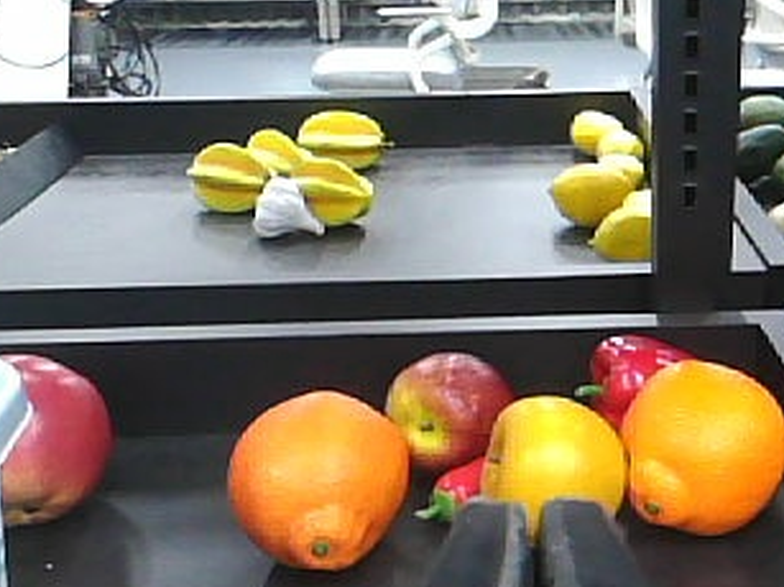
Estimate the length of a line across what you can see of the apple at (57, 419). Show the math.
Actual size ≈ 8.7 cm
Edge pixels: (56, 520), (59, 364)
Size in pixels = √((59 - 56)² + (520 - 364)²) = 156 px
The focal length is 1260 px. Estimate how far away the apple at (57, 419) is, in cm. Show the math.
Depth = focal length · actual size / size in pixels = 1260 · 8.7 / 156 = 70.3 cm
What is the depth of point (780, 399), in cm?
76.9
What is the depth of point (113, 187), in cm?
144.2
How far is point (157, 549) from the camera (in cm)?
70.6
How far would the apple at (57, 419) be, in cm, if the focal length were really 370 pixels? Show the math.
Depth = focal length · actual size / size in pixels = 370 · 8.7 / 156 = 20.6 cm
